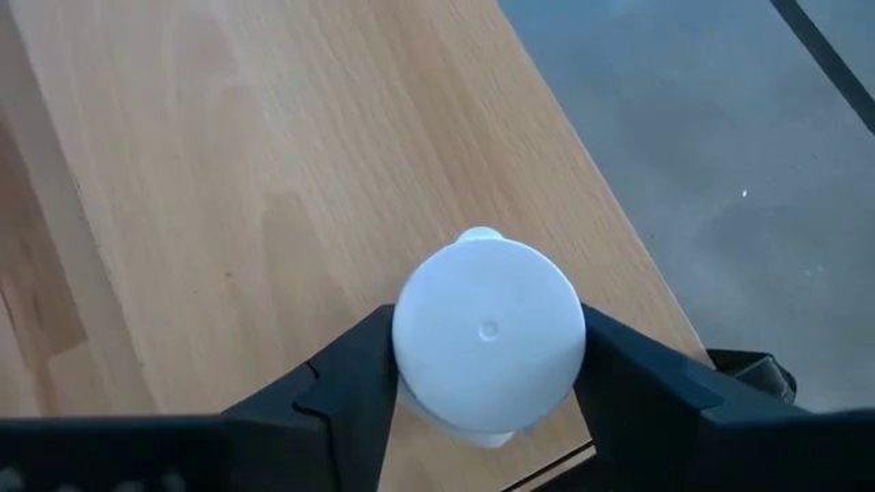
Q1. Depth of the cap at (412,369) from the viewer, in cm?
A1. Estimated at 8.6 centimeters.

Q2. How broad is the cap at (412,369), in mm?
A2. Roughly 38 millimeters.

